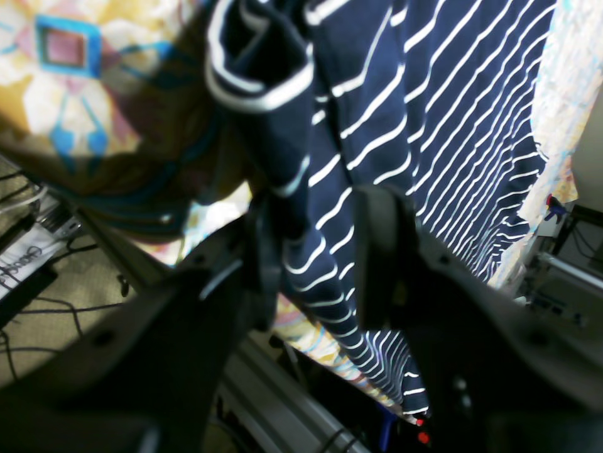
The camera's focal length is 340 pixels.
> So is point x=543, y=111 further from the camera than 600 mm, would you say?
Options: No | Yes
No
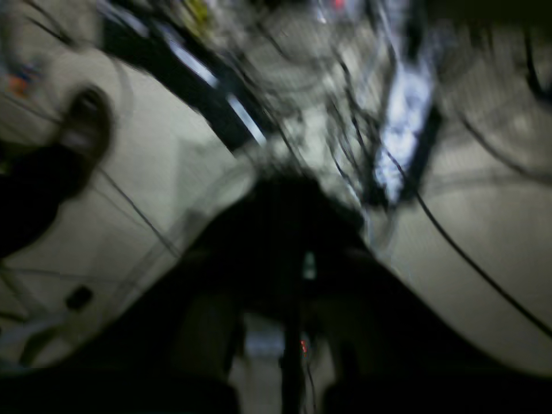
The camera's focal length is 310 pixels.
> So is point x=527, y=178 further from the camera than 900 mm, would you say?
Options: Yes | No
No
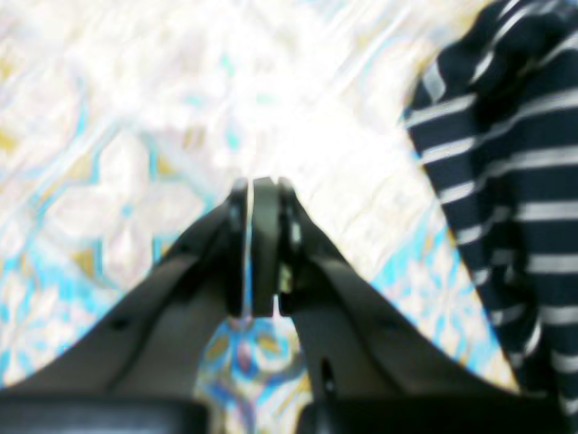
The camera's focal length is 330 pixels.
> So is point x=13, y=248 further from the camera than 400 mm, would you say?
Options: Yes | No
No
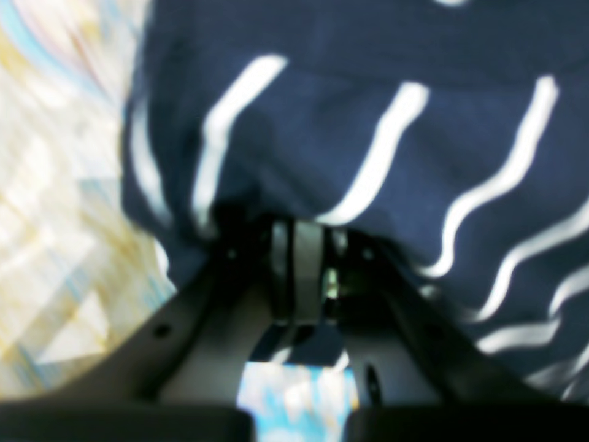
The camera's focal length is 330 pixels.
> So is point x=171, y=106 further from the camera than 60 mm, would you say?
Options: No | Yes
Yes
